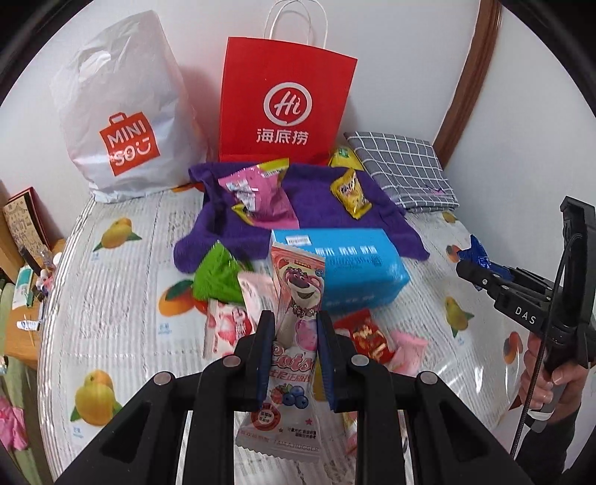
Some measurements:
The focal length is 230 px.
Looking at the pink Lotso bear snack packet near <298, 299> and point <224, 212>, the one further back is point <224, 212>.
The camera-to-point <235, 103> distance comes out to 30 cm.
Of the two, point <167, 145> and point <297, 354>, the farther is point <167, 145>.
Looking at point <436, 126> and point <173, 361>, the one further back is point <436, 126>.
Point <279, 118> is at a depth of 35 cm.
